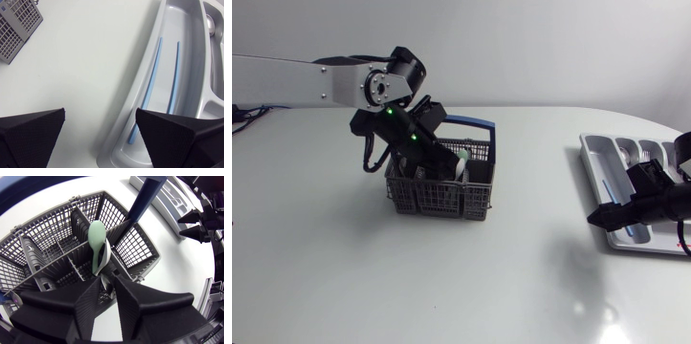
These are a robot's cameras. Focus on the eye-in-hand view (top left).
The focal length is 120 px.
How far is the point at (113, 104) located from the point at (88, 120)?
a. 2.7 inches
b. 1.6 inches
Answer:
b.
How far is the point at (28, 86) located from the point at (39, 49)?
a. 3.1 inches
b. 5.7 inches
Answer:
a.
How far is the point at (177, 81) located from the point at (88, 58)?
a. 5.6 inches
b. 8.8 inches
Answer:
a.
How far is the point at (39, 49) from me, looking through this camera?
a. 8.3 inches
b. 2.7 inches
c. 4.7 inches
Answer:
a.
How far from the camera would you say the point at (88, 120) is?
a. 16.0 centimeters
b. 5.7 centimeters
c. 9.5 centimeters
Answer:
a.
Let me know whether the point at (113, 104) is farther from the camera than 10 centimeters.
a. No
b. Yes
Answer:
b.
